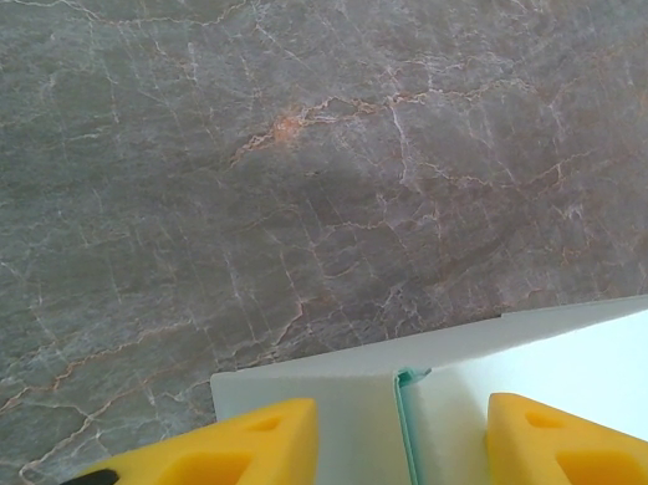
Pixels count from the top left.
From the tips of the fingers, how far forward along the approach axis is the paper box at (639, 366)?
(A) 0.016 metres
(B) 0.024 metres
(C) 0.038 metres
C
